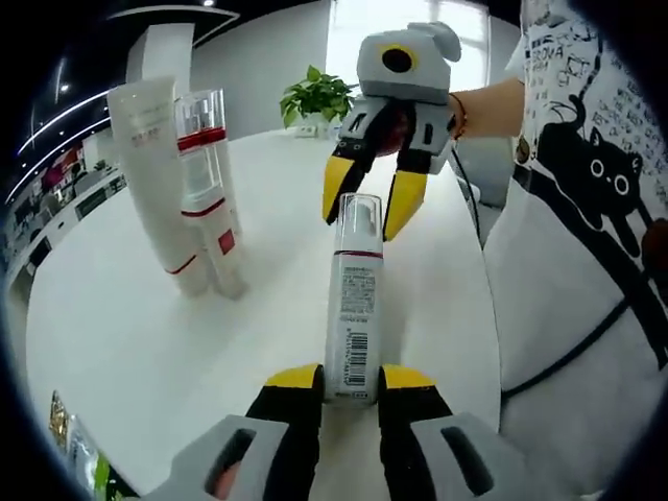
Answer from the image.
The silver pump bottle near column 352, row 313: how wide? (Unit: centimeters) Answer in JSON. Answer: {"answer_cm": 2.7}
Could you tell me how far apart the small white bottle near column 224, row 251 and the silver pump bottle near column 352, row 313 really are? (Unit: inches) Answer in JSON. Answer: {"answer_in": 4.3}
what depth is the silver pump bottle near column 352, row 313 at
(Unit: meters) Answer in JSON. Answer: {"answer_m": 0.109}
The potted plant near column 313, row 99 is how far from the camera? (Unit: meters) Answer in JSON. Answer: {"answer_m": 0.822}
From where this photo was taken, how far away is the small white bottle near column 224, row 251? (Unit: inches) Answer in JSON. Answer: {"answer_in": 6.0}
